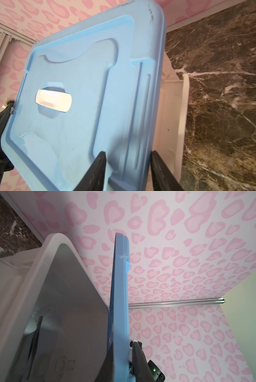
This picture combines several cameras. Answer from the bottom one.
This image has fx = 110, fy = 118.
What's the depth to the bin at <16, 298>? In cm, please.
9cm.

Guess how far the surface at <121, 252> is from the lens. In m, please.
0.13m.

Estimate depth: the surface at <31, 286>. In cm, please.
10cm.

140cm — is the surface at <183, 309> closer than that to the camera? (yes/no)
Yes.

